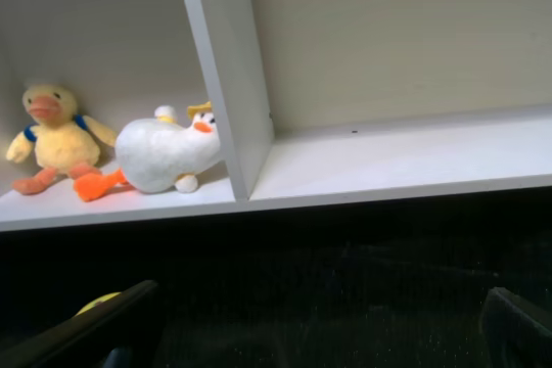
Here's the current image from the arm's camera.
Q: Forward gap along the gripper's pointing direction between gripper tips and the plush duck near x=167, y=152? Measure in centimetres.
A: 22.0 centimetres in the pointing direction.
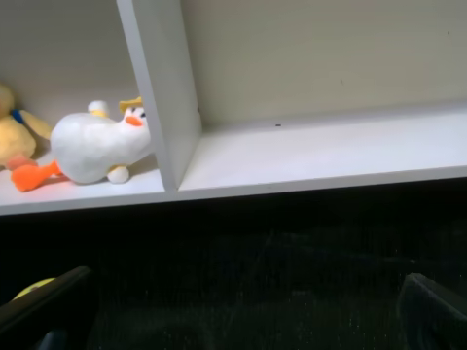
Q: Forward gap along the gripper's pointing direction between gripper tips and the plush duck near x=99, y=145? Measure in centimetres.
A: 22.0 centimetres in the pointing direction.
